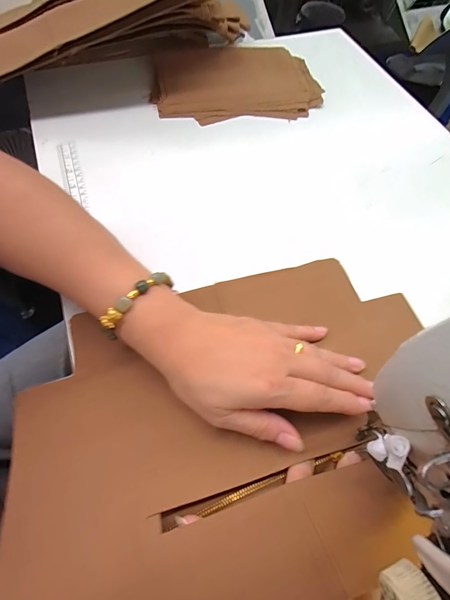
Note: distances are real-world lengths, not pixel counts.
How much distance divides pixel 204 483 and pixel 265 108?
447mm

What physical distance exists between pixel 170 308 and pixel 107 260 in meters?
0.06

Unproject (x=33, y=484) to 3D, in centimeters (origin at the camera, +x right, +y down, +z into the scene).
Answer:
(-13.2, 12.7, 20.5)

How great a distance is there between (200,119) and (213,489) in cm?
42.4

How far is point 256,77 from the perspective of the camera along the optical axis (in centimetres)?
41.8

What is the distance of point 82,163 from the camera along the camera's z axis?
0.38 metres

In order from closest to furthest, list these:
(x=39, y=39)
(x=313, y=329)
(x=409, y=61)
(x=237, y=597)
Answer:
1. (x=237, y=597)
2. (x=313, y=329)
3. (x=39, y=39)
4. (x=409, y=61)

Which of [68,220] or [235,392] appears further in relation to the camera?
[68,220]

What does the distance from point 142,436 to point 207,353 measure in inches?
3.33

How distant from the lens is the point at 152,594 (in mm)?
162

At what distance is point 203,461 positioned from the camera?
0.22 metres

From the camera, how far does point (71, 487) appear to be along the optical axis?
0.21m

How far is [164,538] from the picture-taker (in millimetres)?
183

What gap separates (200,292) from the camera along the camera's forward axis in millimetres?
286

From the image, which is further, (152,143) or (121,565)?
(152,143)

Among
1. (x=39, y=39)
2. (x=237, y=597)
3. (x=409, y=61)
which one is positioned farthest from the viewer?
(x=409, y=61)

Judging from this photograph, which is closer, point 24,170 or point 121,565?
point 121,565

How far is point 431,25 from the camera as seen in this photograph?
2.317 feet

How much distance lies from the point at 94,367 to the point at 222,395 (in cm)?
11.6

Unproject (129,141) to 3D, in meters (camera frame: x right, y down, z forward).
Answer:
(-0.126, -0.210, 0.393)

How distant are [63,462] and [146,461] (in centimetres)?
5.9

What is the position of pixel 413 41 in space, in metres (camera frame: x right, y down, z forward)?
(0.441, -0.606, 0.696)

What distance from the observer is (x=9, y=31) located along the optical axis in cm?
34.1
